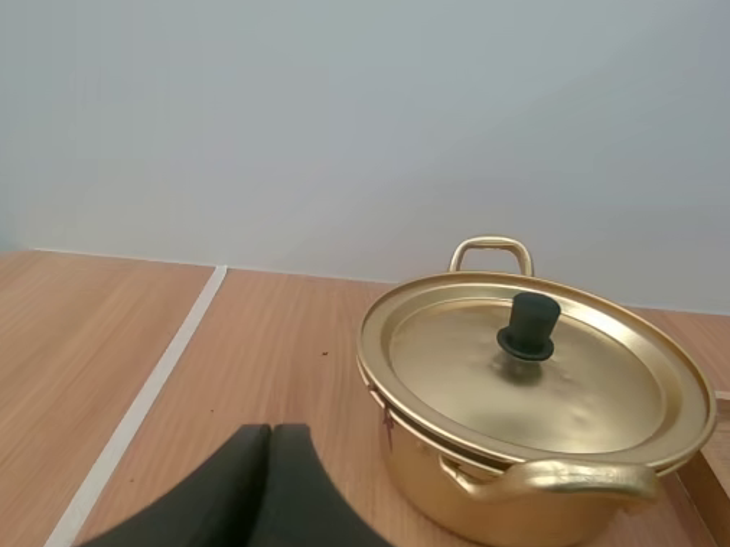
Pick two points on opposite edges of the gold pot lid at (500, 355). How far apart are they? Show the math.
Real size ≈ 16.6 cm
Opposite edges: (394, 290), (676, 463)
Size in the image = √((676 − 394)² + (463 − 290)²) = 331 px
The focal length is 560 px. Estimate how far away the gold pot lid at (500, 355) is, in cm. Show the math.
Distance = focal length × real size ÷ size in the image = 560 × 16.6 ÷ 331 = 28.1 cm
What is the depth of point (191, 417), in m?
0.336
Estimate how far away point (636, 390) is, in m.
0.267
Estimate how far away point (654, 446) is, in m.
0.229
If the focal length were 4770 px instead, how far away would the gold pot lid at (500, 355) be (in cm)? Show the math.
Distance = focal length × real size ÷ size in the image = 4770 × 16.6 ÷ 331 = 239.2 cm
